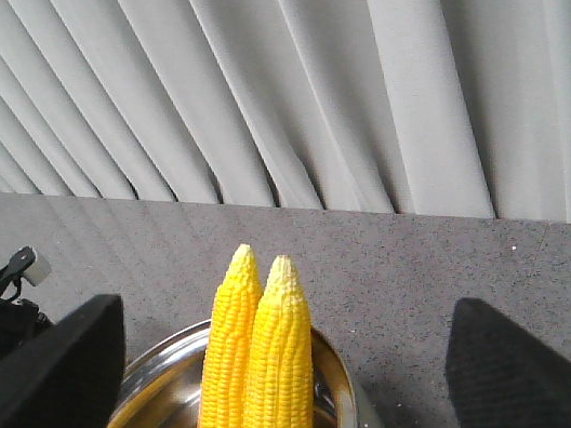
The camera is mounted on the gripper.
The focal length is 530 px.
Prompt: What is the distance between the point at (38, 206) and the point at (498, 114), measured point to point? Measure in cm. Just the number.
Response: 113.4

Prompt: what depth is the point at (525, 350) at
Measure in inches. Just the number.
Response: 3.7

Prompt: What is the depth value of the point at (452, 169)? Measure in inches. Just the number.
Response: 24.0

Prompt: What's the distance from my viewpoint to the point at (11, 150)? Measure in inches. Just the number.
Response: 49.9

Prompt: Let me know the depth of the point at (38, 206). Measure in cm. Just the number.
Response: 133.0

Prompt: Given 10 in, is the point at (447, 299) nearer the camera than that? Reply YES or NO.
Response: NO

